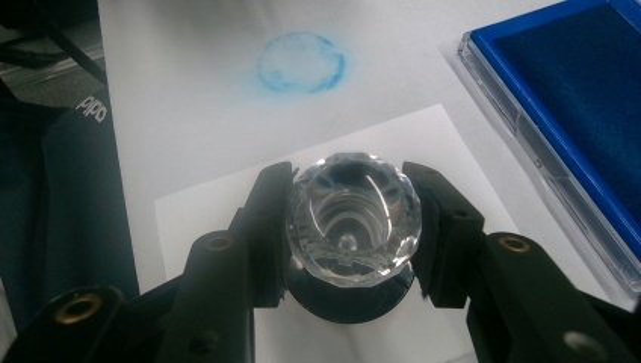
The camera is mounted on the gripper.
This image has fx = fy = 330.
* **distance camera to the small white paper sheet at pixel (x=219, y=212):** 149 mm
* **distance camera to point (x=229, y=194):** 153 mm
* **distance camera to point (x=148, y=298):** 66 mm
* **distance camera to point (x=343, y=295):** 95 mm
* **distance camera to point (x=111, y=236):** 191 mm
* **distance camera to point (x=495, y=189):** 146 mm
